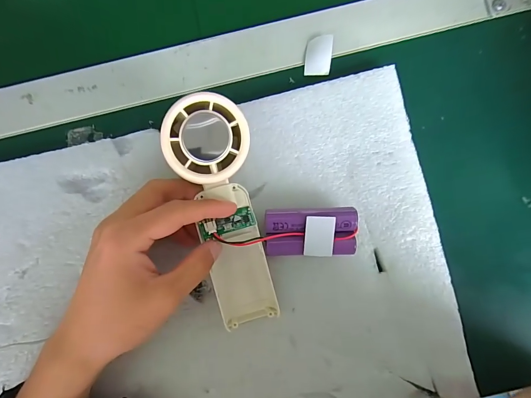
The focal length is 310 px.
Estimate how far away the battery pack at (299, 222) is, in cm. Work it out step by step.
Opposite edges: (265, 227), (357, 226)
Actual size ~ 7.0 cm
Apparent size = sqrt((357 - 265)**2 + (227 - 226)**2) = 92 px
Depth = focal length * actual size / apparent size = 310 * 7.0 / 92 = 23.6 cm
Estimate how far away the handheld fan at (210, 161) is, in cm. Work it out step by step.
Opposite edges: (191, 94), (265, 316)
Actual size ~ 16.7 cm
Apparent size = sqrt((265 - 191)**2 + (316 - 94)**2) = 234 px
Depth = focal length * actual size / apparent size = 310 * 16.7 / 234 = 22.1 cm
